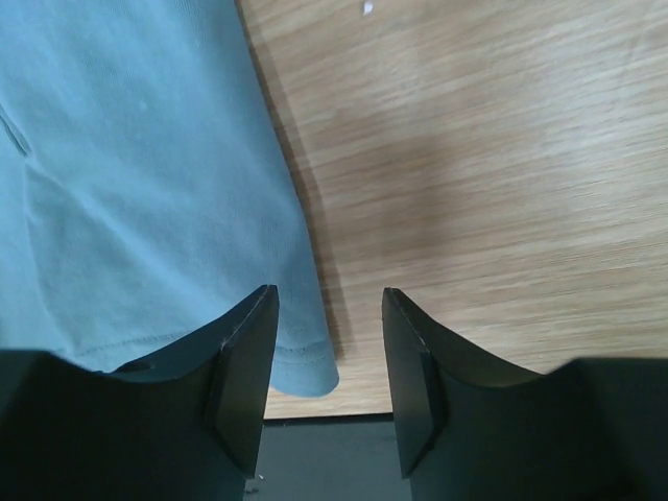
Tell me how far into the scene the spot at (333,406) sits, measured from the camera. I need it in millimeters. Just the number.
197
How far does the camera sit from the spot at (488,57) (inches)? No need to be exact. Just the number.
5
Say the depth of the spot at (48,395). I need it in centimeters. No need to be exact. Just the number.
4
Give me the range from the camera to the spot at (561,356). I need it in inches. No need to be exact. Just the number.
6
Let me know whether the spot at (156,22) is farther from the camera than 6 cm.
yes
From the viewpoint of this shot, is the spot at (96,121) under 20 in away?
yes
